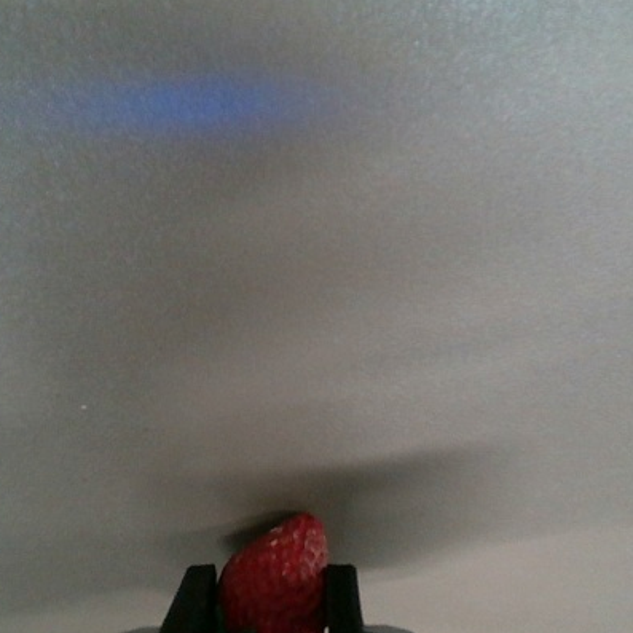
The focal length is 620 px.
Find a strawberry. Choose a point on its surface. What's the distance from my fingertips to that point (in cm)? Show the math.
Where the fingertips would meet: pixel (271, 597), depth ≈ 16.4 cm
Strawberry: pixel (273, 581), depth ≈ 14.3 cm
Forward = object depth − fingertip depth = 14.3 − 16.4 = -2.1 cm
Right of the fingertips ≈ 0.2 cm
Down from the fingertips ≈ -1.1 cm
Total distance = √(forward² + right² + down²) = √((-2.1)² + 0.2² + (-1.1)²) = 2.4 cm
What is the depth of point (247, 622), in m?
0.143
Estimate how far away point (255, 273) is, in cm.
12.4
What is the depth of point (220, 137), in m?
0.111
